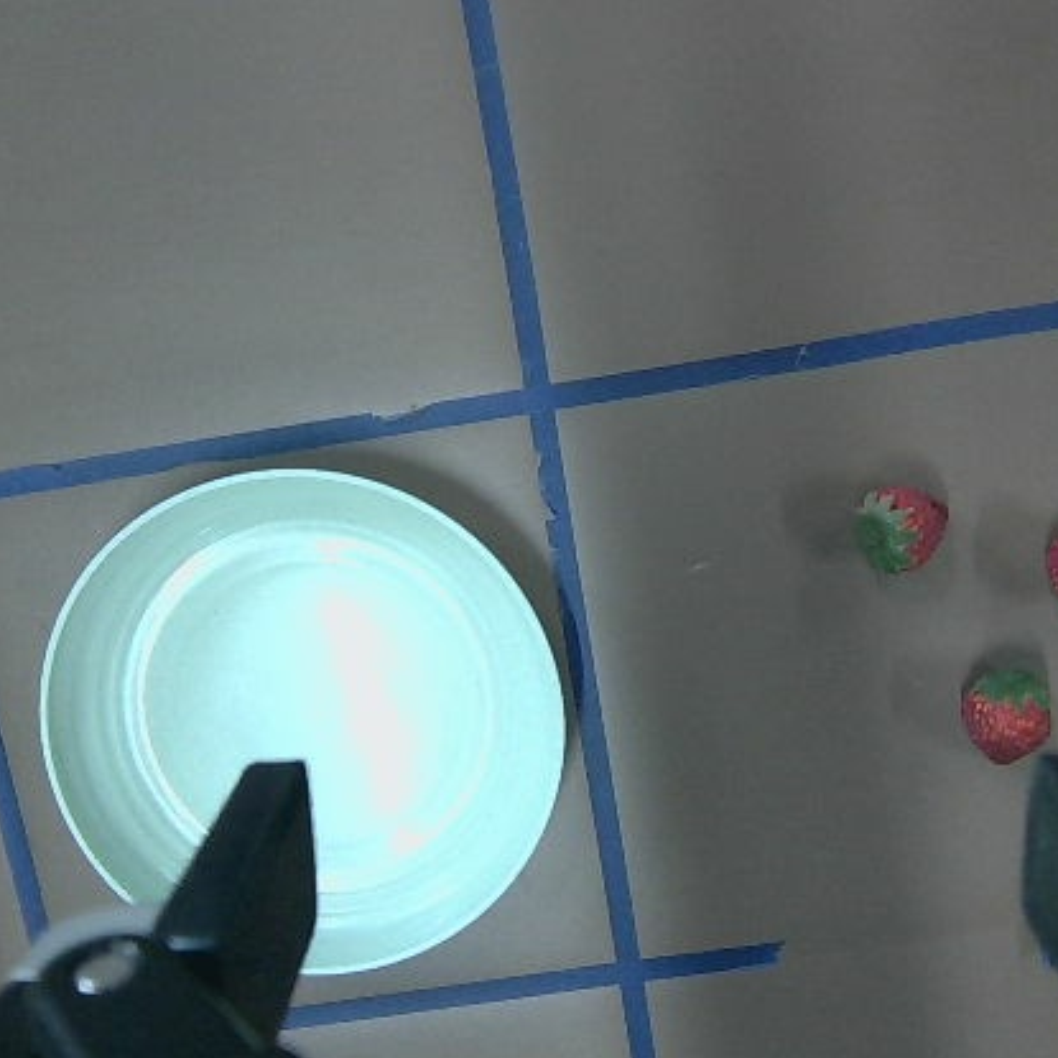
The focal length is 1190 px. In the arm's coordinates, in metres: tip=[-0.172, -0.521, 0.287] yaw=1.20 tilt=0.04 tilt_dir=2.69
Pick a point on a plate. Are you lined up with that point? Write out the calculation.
Plate: pixel (309, 615)
Spot straight below the gripper: (627, 474)
Offset right in the picture: about -0.123 m
Offset up in the picture: about -0.053 m
Picture right, in the arm's axes = (cos(yaw), sin(yaw)) = (cos(1.20), sin(1.20)) = (0.362, 0.932)
Picture up, in the arm's axes = (-sin(yaw), cos(yaw)) = (-0.932, 0.362)
Move = offset right * picture right + offset up * picture up = -0.123 * (0.362, 0.932) + (-0.053) * (-0.932, 0.362) = (0.005, -0.134) m
New position = tip + move = (-0.172, -0.521) + (0.005, -0.134) = (-0.167, -0.655) m
Length of the move = sqrt(0.005^2 + (-0.134)^2) = 0.134 m
Lined up (within 0.02 m)? 0.134 >= 0.02, so no
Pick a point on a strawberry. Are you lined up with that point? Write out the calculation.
Strawberry: pixel (1005, 704)
Spot straight below the gripper: (627, 474)
Offset right in the picture: about 0.139 m
Offset up in the picture: about -0.083 m
Picture right, in the arm's axes = (cos(yaw), sin(yaw)) = (cos(1.20), sin(1.20)) = (0.362, 0.932)
Picture up, in the arm's axes = (-sin(yaw), cos(yaw)) = (-0.932, 0.362)
Move = offset right * picture right + offset up * picture up = 0.139 * (0.362, 0.932) + (-0.083) * (-0.932, 0.362) = (0.128, 0.100) m
New position = tip + move = (-0.172, -0.521) + (0.128, 0.100) = (-0.044, -0.421) m
Length of the move = sqrt(0.128^2 + 0.100^2) = 0.162 m
Lined up (within 0.02 m)? 0.162 >= 0.02, so no
